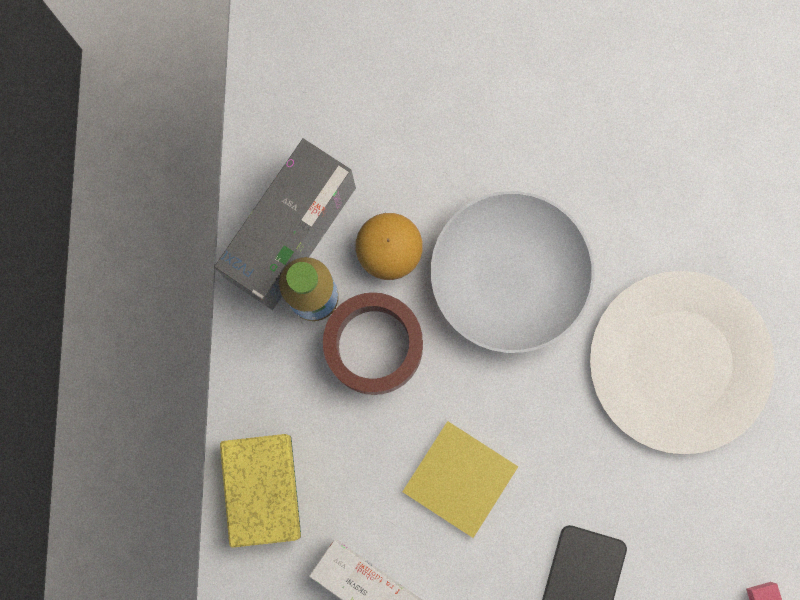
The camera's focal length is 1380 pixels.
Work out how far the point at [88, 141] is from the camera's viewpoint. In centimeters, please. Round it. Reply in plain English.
224 cm from the camera.
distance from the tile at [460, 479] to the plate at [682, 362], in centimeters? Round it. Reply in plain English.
They're about 27 cm apart.
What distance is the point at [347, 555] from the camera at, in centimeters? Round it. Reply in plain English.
Roughly 142 cm.
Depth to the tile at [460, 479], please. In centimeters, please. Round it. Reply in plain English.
145 cm from the camera.
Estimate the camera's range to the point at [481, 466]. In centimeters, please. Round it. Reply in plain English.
Around 146 cm.
